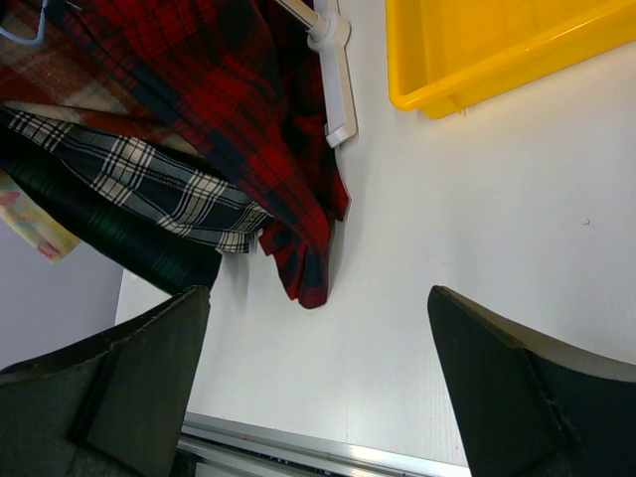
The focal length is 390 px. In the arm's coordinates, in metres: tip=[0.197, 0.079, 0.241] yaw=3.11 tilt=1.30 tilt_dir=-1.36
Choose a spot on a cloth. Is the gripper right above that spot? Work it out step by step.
Cloth: at (197, 206)
Spot straight below the gripper: (511, 337)
Error right in the image ~ -0.283 m
Error up in the image ~ 0.162 m
Image right, in the arm's axes = (cos(yaw), sin(yaw)) = (cos(3.11), sin(3.11)) = (-1.000, 0.032)
Image up, in the arm's axes = (-sin(yaw), cos(yaw)) = (-0.032, -1.000)
Move = error right * image right + error up * image up = -0.283 * (-1.000, 0.032) + 0.162 * (-0.032, -1.000) = (0.278, -0.171) m
New position = tip + move = (0.197, 0.079) + (0.278, -0.171) = (0.475, -0.092) m
Distance to move = sqrt(0.278**2 + (-0.171)**2) = 0.326 m
Lined up (within 0.02 m)? 0.326 >= 0.02, so no
